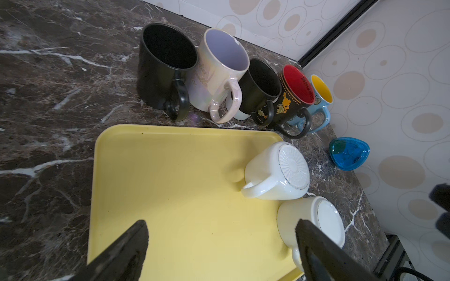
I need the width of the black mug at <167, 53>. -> around 70 millimeters
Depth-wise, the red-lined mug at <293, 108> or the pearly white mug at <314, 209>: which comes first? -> the pearly white mug
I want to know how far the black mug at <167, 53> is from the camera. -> around 266 millimeters
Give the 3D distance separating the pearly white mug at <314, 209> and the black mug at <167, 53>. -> around 349 millimeters
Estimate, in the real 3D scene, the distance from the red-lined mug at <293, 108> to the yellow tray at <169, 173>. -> around 283 millimeters
